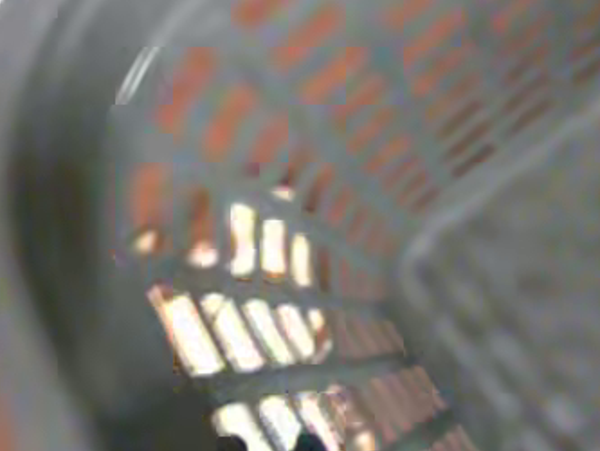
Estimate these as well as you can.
(1) Less than 7 in between the lens and the spot at (525,294)?
1) Yes
2) No
Solution: 2)
(2) Less than 3 in between the lens and the spot at (20,128)?
1) Yes
2) No
Solution: 2)
(3) Less than 20 in between the lens and the spot at (469,211)?
1) Yes
2) No
Solution: 1)
(4) Less than 5 in between the lens and the spot at (247,55)?
1) No
2) Yes
Solution: 1)
(5) Less than 16 in between the lens and the spot at (591,107)?
1) Yes
2) No
Solution: 1)
(6) Less than 5.1 in between the lens and the spot at (581,166)?
1) No
2) Yes
Solution: 1)
(7) What's the straight distance from the spot at (581,166) over to the spot at (525,294)?
1) 3 in
2) 2 in
Solution: 1)
(8) How much distance lies between the spot at (591,107) and the spot at (469,211), point to point?
1) 3 in
2) 5 in
Solution: 1)
